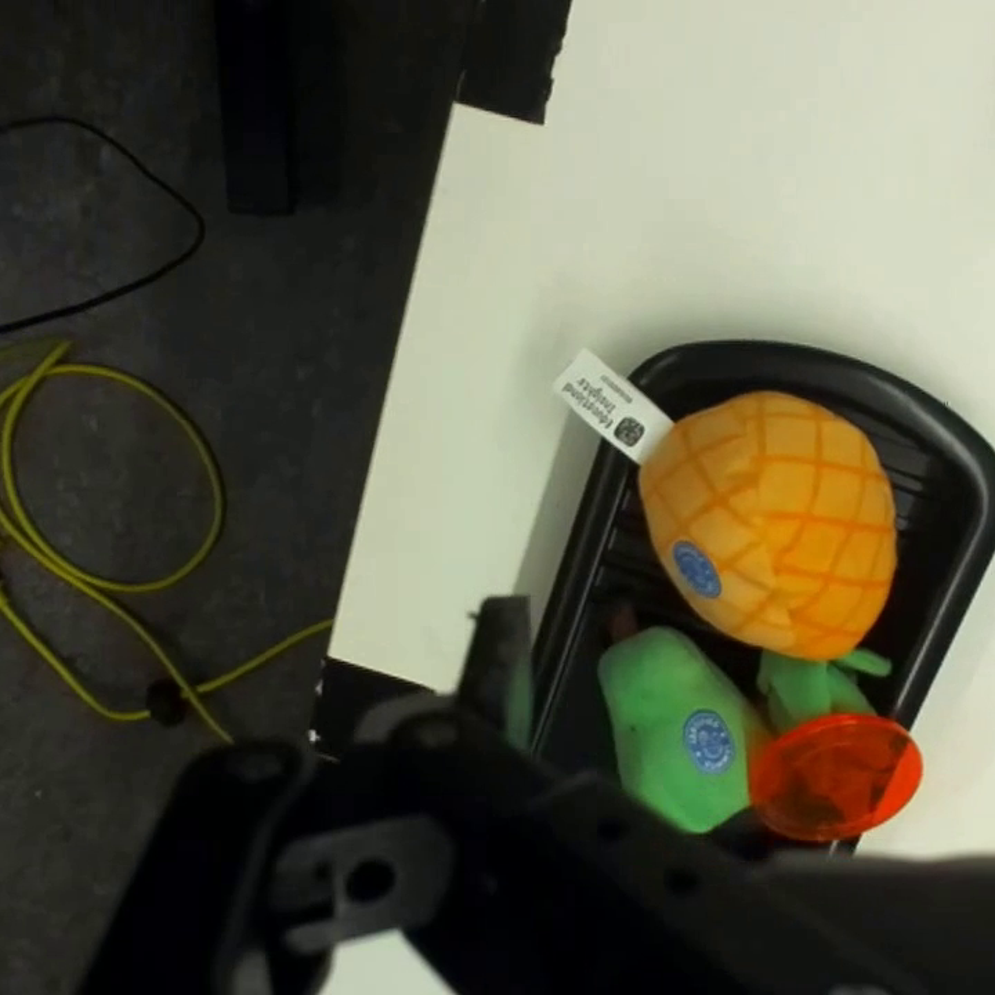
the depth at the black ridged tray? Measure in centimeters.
37.2 centimetres
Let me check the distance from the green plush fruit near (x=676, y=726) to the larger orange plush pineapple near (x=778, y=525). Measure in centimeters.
10.4 centimetres
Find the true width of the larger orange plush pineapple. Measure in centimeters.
8.1 centimetres
